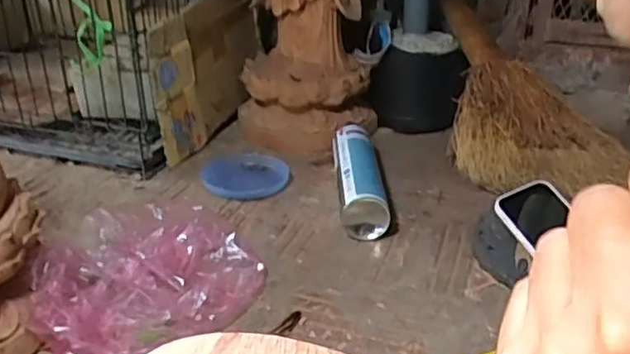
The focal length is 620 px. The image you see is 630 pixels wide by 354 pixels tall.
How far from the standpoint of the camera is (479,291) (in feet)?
2.350

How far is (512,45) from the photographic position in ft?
3.774

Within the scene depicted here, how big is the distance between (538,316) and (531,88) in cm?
90.5

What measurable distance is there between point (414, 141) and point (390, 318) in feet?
1.561

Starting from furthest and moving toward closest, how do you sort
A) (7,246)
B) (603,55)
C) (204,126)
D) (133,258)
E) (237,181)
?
(603,55) → (204,126) → (237,181) → (133,258) → (7,246)

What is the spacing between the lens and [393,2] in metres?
1.186

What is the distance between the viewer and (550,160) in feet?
2.984

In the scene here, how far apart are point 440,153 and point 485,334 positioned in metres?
0.449

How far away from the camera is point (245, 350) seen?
0.267 m

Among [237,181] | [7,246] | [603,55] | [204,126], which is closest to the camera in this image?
[7,246]

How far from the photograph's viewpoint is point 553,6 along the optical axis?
107.4cm

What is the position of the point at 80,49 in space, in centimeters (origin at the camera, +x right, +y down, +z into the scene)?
(-32.5, -17.7, 86.3)

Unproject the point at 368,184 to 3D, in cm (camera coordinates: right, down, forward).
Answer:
(7.0, 1.0, 80.7)

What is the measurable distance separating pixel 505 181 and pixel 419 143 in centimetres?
21.2

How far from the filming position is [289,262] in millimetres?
764

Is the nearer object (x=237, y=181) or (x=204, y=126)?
(x=237, y=181)

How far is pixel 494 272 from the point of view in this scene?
0.729 metres

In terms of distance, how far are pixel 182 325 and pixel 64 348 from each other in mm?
114

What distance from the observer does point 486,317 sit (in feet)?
2.209

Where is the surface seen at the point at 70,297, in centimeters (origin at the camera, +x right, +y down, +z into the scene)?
(-24.2, 12.0, 61.7)

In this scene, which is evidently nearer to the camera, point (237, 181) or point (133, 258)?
point (133, 258)

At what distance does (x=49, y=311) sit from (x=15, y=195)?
0.434 feet

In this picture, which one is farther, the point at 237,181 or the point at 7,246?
the point at 237,181
